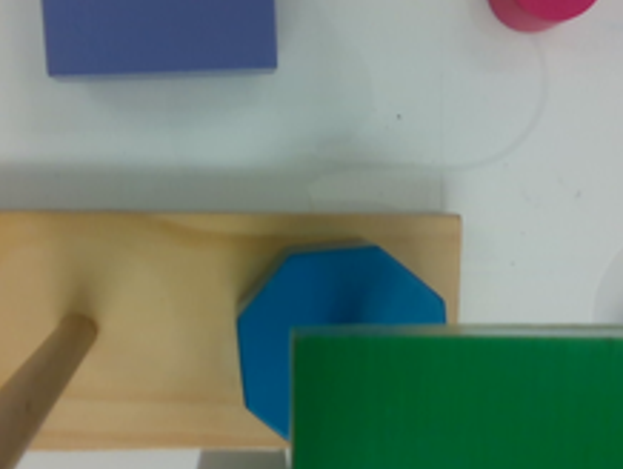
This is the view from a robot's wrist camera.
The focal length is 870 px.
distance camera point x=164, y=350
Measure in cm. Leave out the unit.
32.0
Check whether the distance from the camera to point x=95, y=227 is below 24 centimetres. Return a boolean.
False
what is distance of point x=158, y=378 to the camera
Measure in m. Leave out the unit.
0.320
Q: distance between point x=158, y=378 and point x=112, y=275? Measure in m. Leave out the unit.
0.042
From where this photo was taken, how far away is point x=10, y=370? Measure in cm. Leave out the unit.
31.4
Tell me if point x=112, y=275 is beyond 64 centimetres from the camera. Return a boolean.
False
